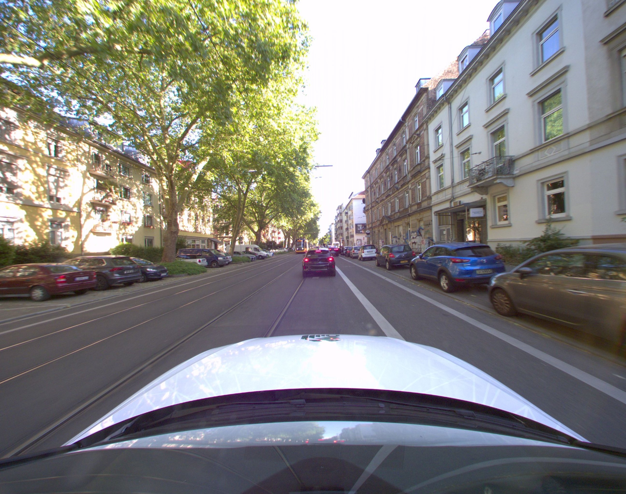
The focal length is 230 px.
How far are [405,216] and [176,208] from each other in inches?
894

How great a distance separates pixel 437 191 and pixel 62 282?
76.3 ft

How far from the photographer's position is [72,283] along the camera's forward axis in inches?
368

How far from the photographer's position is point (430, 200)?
2107 cm

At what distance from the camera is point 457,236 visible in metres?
17.4

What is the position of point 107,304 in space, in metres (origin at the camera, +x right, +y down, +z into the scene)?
(-7.10, 1.95, 7.91)

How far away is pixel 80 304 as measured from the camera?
8.55 m

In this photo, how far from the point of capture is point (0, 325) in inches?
239

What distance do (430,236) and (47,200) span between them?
32.3m

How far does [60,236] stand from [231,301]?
2395 cm

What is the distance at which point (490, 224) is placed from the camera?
1418 centimetres

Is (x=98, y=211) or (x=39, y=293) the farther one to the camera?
(x=98, y=211)

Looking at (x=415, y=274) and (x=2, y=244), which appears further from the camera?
(x=2, y=244)

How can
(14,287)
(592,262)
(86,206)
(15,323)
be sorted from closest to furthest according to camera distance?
(592,262)
(15,323)
(14,287)
(86,206)

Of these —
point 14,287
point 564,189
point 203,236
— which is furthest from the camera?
point 203,236

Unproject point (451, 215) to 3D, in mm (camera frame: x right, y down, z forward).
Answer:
(10140, -2267, 17776)

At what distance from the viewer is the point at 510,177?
1220 cm

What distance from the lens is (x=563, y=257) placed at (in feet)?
12.7

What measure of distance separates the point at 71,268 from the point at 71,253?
40.0ft

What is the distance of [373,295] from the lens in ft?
23.6

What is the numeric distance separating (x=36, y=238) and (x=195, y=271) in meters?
13.0

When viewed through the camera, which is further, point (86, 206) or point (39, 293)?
point (86, 206)

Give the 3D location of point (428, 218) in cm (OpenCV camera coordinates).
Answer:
(1018, -248, 2148)
